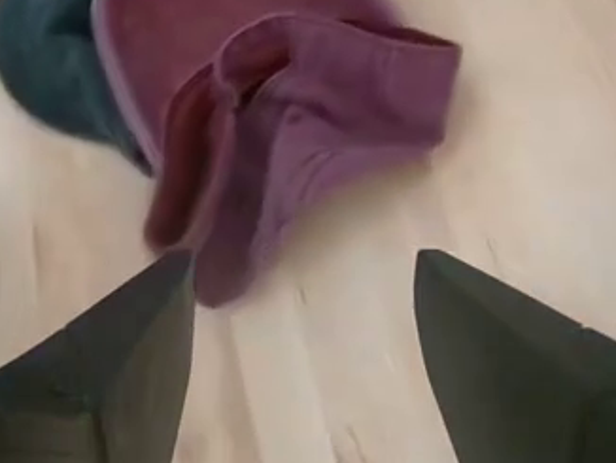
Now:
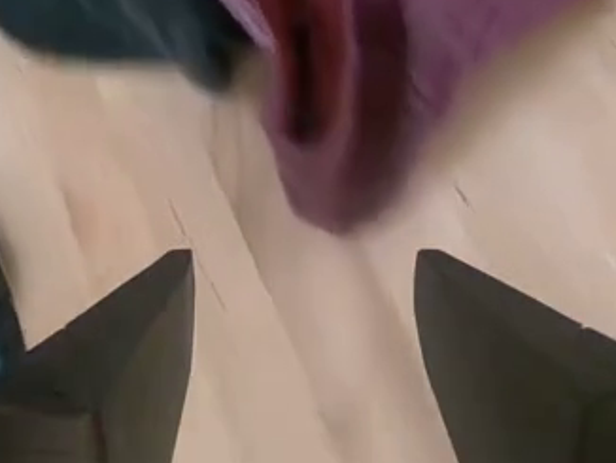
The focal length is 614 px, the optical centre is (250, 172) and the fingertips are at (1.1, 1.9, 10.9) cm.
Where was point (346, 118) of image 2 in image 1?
[206, 227]
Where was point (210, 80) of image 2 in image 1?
[142, 170]
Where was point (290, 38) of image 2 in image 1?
[185, 157]
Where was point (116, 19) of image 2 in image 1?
[85, 110]
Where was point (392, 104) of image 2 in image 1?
[255, 216]
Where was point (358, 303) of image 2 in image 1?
[217, 361]
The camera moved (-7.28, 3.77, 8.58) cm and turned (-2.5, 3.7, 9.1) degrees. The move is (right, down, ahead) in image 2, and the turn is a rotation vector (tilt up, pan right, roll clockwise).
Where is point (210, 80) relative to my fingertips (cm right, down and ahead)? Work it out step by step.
Match in image 1: (142, 170)
Lens distortion: small
With the camera's turn undone = (142, 170) rotated by (2.5, -3.7, -9.1) degrees = (100, 164)
Parallax in x = 100 - 210 = -110 px
Pixels from centre = 100 - 250 = -150 px
Depth = (focal length * move right - pixels from centre * move ahead) / parallax = (614 * (-7.28) - (-150) * 8.58) / (-110) = (-4469.92 - (-1287)) / (-110) = -3182.92 / (-110) = 28.9 cm
Right of the camera = (x - centre x) * depth / focal length = (210 - 250) * 28.9 / 614 = -1.9 cm
Down from the camera = (y - centre y) * depth / focal length = (80 - 172) * 28.9 / 614 = -4.3 cm
From the fingertips = (right, down, depth) - fingertips = (-1.9, -4.3, 28.9) - (1.1, 1.9, 10.9) = (-3.0, -6.2, 18.0) cm
Between the fingers? no
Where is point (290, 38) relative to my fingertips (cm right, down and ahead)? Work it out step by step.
Match in image 1: (185, 157)
Lens distortion: small
With the camera's turn undone = (185, 157) rotated by (2.5, -3.7, -9.1) degrees = (141, 144)
Parallax in x = 141 - 290 = -149 px
Pixels from centre = 141 - 250 = -109 px
Depth = (focal length * move right - pixels from centre * move ahead) / parallax = (614 * (-7.28) - (-109) * 8.58) / (-149) = (-4469.92 - (-935.22)) / (-149) = -3534.7 / (-149) = 23.7 cm
Right of the camera = (x - centre x) * depth / focal length = (290 - 250) * 23.7 / 614 = 1.5 cm
Down from the camera = (y - centre y) * depth / focal length = (38 - 172) * 23.7 / 614 = -5.2 cm
From the fingertips = (right, down, depth) - fingertips = (1.5, -5.2, 23.7) - (1.1, 1.9, 10.9) = (0.4, -7.1, 12.8) cm
Between the fingers? no
